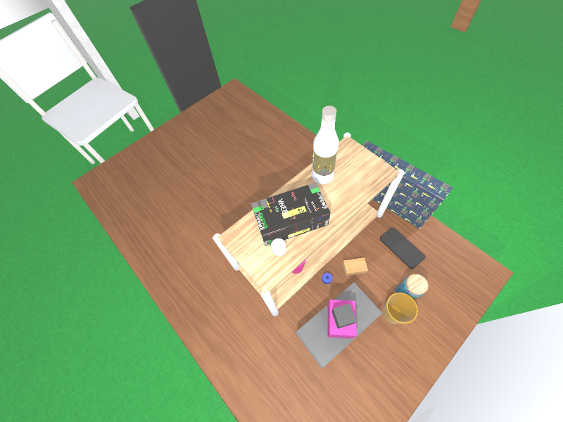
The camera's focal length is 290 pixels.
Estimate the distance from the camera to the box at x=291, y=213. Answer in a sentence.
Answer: The depth of the box at x=291, y=213 is 0.674 meters.
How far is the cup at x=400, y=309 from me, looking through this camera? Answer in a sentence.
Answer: The cup at x=400, y=309 appears at a camera distance of 0.850 meters.
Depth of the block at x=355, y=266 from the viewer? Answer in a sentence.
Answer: The camera is separated from the block at x=355, y=266 by 0.902 meters.
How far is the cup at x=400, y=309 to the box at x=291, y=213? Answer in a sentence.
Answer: The box at x=291, y=213 lies at a distance from the cup at x=400, y=309 of about 0.469 meters.
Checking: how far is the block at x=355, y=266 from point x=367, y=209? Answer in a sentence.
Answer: In the real scene, the block at x=355, y=266 and point x=367, y=209 are separated by 0.222 meters, point to point.
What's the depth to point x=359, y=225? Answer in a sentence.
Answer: The distance from the camera to point x=359, y=225 is 0.983 meters.
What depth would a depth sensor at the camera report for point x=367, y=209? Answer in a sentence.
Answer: Point x=367, y=209 appears at a camera distance of 1.010 meters.
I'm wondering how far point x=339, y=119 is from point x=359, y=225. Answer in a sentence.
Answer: The segment joining point x=359, y=225 and point x=339, y=119 has a length of 1.411 meters.
